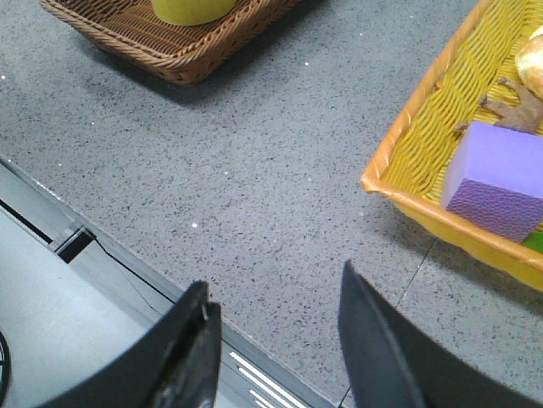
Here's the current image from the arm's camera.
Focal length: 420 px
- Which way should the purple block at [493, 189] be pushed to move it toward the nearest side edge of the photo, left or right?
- right
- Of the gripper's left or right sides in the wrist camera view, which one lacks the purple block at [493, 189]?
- left
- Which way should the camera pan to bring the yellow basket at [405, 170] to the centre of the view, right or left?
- right
